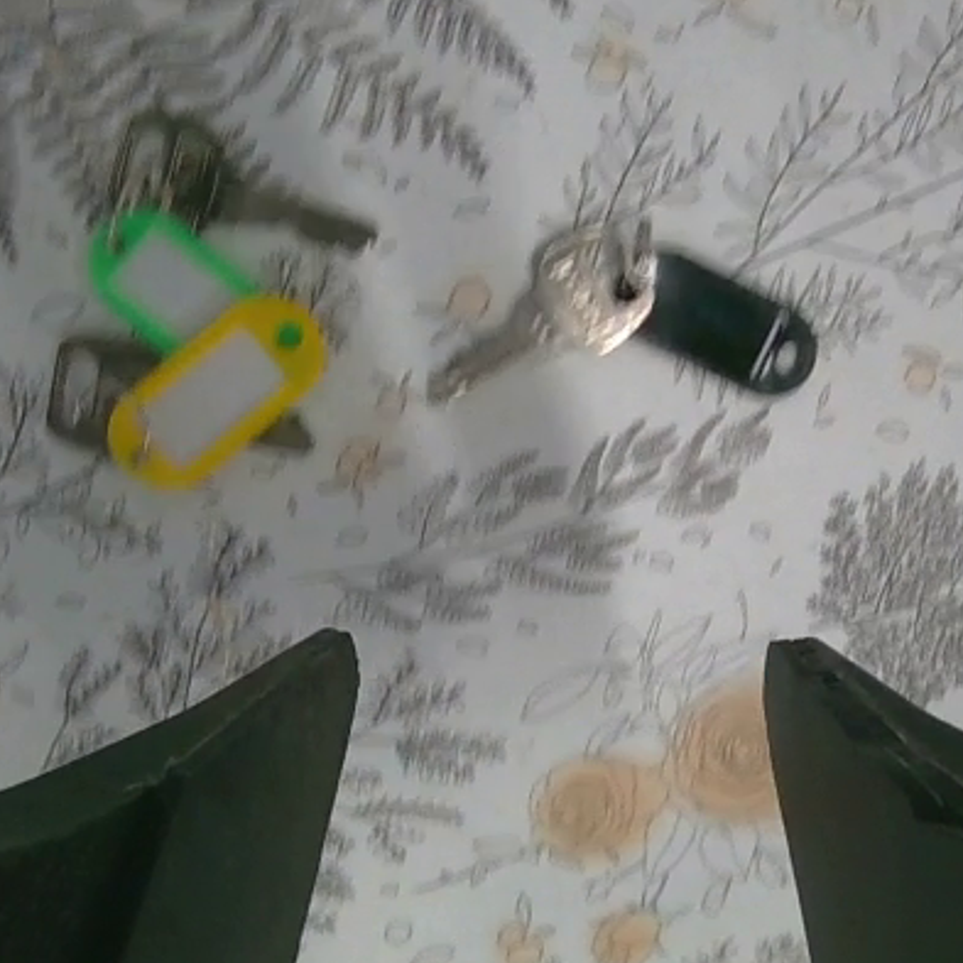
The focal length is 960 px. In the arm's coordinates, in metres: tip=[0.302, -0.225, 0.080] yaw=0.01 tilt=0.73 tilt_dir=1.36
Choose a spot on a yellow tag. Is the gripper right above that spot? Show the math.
Yellow tag: pixel (248, 366)
Spot straight below the gripper: (499, 567)
Offset right in the picture ≈ -0.052 m
Offset up in the picture ≈ 0.046 m
Picture right, in the arm's axes = (cos(yaw), sin(yaw)) = (cos(0.01), sin(0.01)) = (1.000, 0.010)
Picture up, in the arm's axes = (-sin(yaw), cos(yaw)) = (-0.010, 1.000)
Move = offset right · picture right + offset up · picture up = -0.052 · (1.000, 0.010) + 0.046 · (-0.010, 1.000) = (-0.052, 0.045) m
Target = tip + move = (0.302, -0.225) + (-0.052, 0.045) = (0.250, -0.180) m
Length of the move = √((-0.052)² + 0.045²) = 0.069 m
Lined up (within 0.02 m)? 0.069 ≥ 0.02, so no
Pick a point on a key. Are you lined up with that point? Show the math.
Key: pixel (591, 292)
Spot straight below the gripper: (499, 567)
Offset right in the picture ≈ 0.021 m
Offset up in the picture ≈ 0.062 m
Picture right, in the arm's axes = (cos(yaw), sin(yaw)) = (cos(0.01), sin(0.01)) = (1.000, 0.010)
Picture up, in the arm's axes = (-sin(yaw), cos(yaw)) = (-0.010, 1.000)
Move = offset right · picture right + offset up · picture up = 0.021 · (1.000, 0.010) + 0.062 · (-0.010, 1.000) = (0.020, 0.062) m
Target = tip + move = (0.302, -0.225) + (0.020, 0.062) = (0.322, -0.163) m
Length of the move = √(0.020² + 0.062²) = 0.065 m
Lined up (within 0.02 m)? 0.065 ≥ 0.02, so no
